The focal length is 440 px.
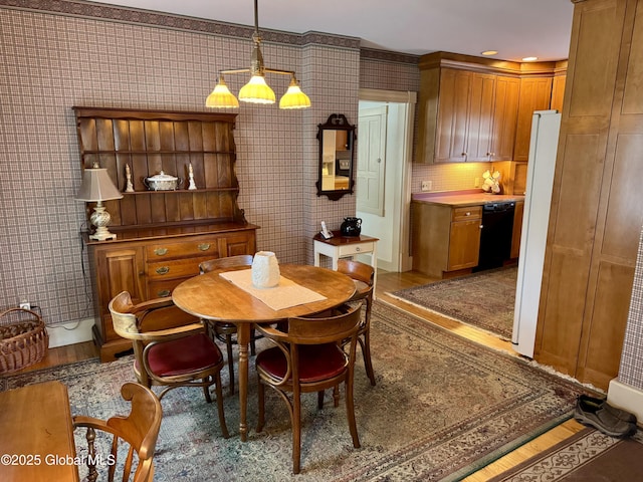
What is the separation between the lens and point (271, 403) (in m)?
2.76

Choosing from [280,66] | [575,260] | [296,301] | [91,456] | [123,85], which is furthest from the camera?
[280,66]

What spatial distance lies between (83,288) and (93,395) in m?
1.12

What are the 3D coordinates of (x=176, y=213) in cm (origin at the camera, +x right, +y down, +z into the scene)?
(-130, -25, 392)

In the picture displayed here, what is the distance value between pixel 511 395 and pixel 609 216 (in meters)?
1.29

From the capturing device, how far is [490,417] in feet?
8.55

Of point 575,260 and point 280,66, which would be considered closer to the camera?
point 575,260

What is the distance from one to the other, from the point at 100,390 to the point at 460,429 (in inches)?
89.8

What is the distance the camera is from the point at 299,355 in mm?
2379

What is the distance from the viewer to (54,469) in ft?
3.60

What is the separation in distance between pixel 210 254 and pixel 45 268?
1.27 m

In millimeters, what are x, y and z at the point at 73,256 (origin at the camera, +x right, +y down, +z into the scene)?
(-2012, 127, 3553)

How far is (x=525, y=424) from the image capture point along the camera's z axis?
8.35 feet

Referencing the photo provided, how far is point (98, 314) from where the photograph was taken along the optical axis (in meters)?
3.37

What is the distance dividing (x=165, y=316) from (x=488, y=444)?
8.14ft

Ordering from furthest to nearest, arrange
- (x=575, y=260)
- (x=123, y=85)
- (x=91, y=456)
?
1. (x=123, y=85)
2. (x=575, y=260)
3. (x=91, y=456)

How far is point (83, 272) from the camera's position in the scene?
360 centimetres

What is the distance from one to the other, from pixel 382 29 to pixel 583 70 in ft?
6.19

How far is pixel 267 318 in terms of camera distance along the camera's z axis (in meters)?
2.18

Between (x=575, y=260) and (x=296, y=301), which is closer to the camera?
(x=296, y=301)

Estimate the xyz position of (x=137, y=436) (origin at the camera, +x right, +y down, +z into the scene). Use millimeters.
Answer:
(-533, 565, 1264)

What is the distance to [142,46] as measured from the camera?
11.7ft

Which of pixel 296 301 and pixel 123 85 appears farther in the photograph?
pixel 123 85
